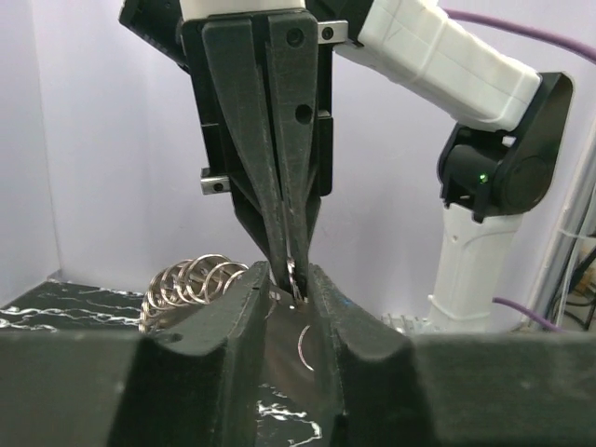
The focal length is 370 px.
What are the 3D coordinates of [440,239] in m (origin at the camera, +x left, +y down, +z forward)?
(-0.290, 0.026, 0.708)

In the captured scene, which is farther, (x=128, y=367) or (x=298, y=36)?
(x=298, y=36)

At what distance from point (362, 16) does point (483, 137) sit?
187mm

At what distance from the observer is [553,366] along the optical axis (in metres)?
0.032

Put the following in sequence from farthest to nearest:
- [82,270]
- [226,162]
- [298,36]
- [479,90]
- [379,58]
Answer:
[82,270] > [479,90] > [379,58] > [226,162] > [298,36]

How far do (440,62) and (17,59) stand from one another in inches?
29.03

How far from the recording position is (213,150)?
0.212 metres

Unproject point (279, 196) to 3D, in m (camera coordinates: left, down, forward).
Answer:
(0.005, -0.013, 0.161)

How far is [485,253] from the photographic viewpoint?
38.3cm

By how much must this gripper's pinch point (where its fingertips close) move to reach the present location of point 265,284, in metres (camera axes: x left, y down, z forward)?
(0.007, 0.003, -0.016)

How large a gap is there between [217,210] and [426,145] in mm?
412

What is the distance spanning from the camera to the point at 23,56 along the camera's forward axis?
2.185 feet

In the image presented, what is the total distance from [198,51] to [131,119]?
594mm

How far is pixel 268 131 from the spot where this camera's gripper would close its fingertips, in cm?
6.4

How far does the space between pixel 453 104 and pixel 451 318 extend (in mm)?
238

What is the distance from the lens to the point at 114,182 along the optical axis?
741 mm

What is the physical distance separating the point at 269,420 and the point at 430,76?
469 millimetres

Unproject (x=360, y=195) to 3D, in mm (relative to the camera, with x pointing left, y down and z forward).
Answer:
(-132, -60, 694)

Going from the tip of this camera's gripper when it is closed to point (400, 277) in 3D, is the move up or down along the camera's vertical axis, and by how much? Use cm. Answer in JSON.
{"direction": "down", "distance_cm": 8.8}

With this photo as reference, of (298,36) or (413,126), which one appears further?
(413,126)

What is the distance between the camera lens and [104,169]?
73.5 centimetres

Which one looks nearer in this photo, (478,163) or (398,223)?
(478,163)

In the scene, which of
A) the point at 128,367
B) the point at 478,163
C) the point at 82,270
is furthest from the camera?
the point at 82,270

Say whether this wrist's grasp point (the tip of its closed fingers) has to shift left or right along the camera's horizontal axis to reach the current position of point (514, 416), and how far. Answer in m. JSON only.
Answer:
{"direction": "right", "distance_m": 0.021}

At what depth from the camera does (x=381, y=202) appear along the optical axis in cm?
69.5

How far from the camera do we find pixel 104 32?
0.644 metres

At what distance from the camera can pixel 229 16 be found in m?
0.161
